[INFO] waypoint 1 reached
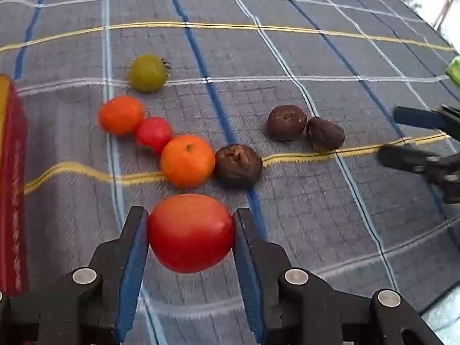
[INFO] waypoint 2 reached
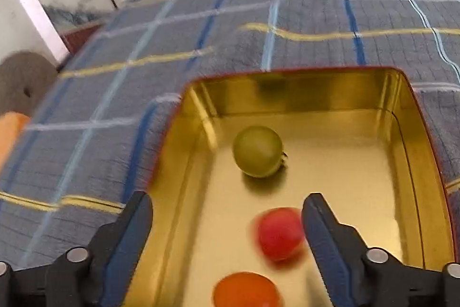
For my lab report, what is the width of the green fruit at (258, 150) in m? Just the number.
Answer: 0.037
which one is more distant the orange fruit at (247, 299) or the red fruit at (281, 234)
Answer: red fruit
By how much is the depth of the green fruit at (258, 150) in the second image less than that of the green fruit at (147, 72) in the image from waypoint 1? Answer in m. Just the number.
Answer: 0.089
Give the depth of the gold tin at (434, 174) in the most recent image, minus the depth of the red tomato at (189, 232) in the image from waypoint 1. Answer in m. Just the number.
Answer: 0.031
